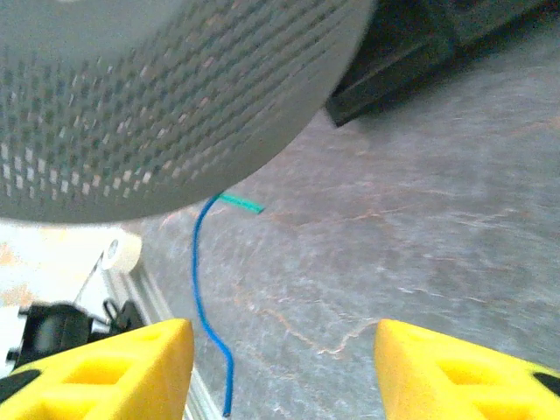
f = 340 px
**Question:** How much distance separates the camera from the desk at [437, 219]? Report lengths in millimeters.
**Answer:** Somewhere near 263 mm.

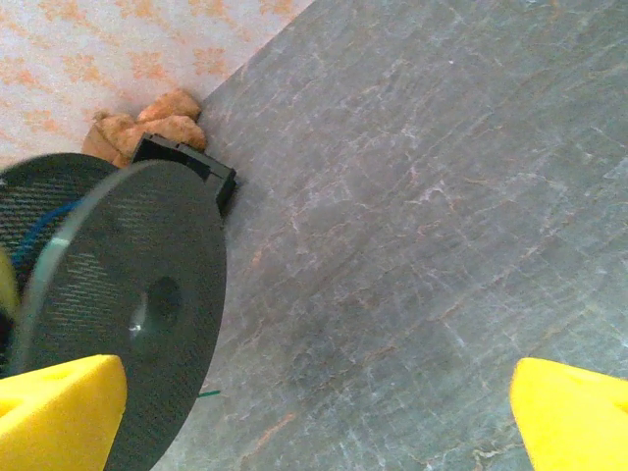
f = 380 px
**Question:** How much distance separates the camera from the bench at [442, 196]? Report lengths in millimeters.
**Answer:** Somewhere near 314 mm.

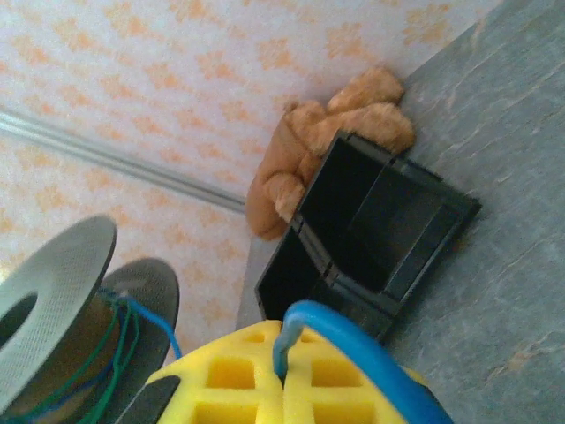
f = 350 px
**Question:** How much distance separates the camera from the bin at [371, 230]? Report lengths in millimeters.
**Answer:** Somewhere near 416 mm.

